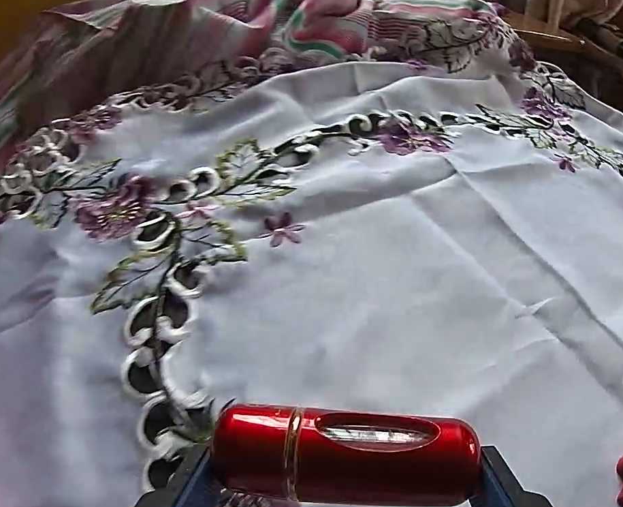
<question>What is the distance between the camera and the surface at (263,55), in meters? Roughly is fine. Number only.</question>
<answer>0.42</answer>
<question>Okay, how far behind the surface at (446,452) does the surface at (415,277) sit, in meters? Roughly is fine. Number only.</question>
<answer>0.13</answer>
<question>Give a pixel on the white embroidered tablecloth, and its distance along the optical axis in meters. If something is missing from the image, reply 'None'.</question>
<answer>(414,285), 0.22 m</answer>
